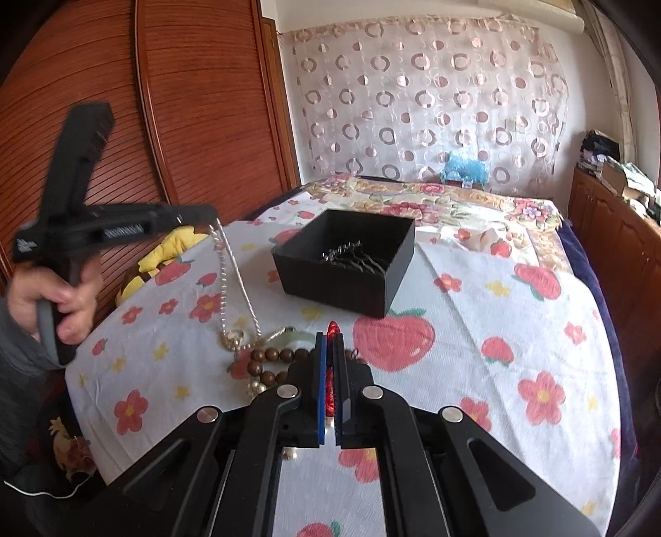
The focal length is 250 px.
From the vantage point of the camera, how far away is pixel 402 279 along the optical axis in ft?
0.966

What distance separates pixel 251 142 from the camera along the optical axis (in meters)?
1.087

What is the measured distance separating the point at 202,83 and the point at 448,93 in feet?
5.445

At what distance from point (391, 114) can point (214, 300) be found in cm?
200.4

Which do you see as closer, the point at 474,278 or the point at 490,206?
the point at 474,278

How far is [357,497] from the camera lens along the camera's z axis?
0.122 meters

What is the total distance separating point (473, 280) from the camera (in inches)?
10.86

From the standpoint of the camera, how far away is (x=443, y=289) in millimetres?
272

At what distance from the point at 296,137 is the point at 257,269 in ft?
7.293

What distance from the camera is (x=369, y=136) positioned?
1.869 metres

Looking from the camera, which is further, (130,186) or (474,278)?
(130,186)

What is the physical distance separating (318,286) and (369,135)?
79.59 inches

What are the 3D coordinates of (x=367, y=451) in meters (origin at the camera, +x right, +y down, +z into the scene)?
(0.027, 0.123, 0.149)

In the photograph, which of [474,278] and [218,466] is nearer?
[218,466]

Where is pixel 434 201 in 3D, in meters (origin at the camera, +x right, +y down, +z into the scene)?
(0.522, -0.381, 1.143)

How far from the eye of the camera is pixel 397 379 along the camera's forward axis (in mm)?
195

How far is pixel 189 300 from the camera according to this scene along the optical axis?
31.9 cm

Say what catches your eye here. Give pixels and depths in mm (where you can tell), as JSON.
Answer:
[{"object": "silver hair comb", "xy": [347, 254], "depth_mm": 336}, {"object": "pale green jade bangle", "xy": [289, 336]}, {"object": "pearl necklace", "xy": [231, 285]}, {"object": "wooden wardrobe", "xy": [186, 103], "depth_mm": 701}, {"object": "wooden bead bracelet", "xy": [269, 359]}, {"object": "bedspread", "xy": [475, 314], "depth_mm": 234}]
